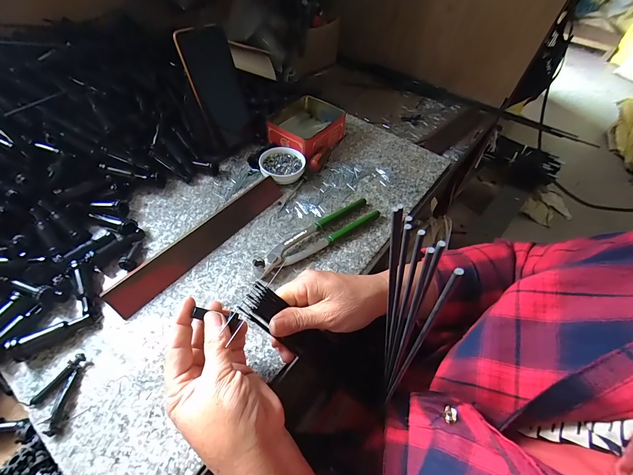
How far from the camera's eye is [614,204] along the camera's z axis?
175.9 cm

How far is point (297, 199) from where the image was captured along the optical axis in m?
0.453

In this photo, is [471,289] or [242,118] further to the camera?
[242,118]

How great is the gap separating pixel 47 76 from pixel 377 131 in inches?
21.19

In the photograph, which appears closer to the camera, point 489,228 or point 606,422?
point 606,422

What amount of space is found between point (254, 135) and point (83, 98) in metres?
0.254

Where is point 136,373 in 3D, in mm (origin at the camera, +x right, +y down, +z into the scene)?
(-179, 135, 287)

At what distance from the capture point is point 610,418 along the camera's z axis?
0.152 meters

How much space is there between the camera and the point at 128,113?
452mm

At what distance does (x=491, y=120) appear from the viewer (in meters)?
0.683

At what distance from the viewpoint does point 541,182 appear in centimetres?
157.7

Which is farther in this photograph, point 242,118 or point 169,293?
point 242,118

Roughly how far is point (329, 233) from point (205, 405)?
26.8cm

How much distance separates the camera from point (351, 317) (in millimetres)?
264

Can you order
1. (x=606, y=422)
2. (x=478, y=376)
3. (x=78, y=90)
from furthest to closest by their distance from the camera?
(x=78, y=90) > (x=478, y=376) > (x=606, y=422)

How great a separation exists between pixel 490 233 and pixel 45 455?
1.545m

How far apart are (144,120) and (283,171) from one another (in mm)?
233

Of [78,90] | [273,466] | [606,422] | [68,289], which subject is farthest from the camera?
[78,90]

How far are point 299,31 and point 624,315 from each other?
0.767 meters

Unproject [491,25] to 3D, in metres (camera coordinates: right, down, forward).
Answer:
(0.413, -0.501, 0.685)

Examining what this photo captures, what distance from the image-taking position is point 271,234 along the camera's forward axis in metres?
0.405

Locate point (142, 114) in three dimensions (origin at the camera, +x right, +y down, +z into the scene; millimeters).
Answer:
(-275, -195, 459)

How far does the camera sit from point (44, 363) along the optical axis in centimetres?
28.9
